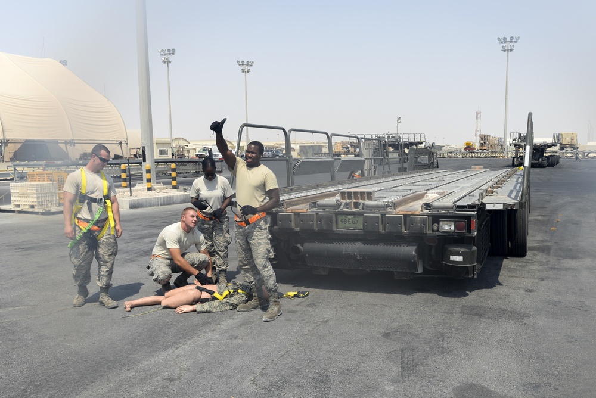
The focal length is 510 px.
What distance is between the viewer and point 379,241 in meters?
5.81

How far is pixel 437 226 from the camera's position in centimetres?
543

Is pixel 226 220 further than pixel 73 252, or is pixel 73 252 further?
pixel 226 220

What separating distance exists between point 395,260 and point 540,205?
1176cm

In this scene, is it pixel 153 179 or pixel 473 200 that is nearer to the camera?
pixel 473 200

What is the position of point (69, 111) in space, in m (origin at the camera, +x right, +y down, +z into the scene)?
(-31.91, -12.19, 70.62)

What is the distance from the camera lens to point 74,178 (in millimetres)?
5551

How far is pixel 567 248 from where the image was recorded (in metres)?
8.69

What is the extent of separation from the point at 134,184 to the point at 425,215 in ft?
69.1

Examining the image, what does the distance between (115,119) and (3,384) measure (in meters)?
81.2

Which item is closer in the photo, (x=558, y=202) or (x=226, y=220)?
(x=226, y=220)

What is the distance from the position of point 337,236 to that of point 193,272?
69.1 inches

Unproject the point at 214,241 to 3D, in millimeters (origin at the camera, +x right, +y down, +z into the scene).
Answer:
(-1089, 554, 6578)

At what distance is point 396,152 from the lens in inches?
617

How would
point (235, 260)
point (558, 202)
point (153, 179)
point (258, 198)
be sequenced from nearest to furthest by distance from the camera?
point (258, 198), point (235, 260), point (558, 202), point (153, 179)

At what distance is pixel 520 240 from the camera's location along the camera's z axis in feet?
25.5

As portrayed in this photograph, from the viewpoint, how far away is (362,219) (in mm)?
5742

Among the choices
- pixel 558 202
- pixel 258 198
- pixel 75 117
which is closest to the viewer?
pixel 258 198

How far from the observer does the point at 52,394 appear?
3547 millimetres

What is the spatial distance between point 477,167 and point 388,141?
343 centimetres

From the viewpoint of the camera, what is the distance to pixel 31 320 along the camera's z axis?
523 cm

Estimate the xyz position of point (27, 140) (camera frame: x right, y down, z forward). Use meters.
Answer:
(-25.23, -5.48, 47.22)

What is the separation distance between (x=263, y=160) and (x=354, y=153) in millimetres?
5115
